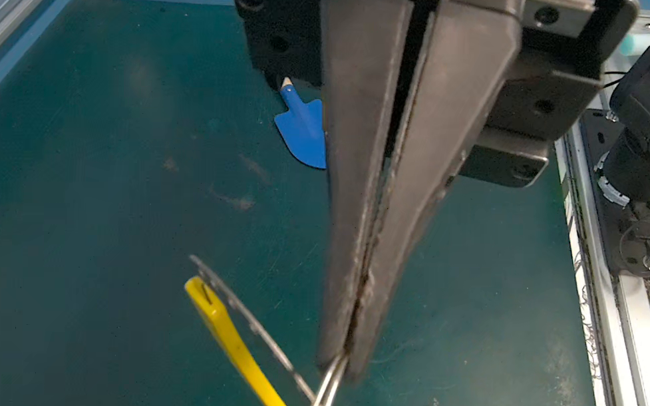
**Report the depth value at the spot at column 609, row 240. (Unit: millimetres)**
404

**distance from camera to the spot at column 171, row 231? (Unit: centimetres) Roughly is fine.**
45

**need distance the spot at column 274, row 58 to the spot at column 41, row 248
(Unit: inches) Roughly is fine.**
16

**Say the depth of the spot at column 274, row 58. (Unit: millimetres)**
131

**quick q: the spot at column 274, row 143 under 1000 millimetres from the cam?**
yes

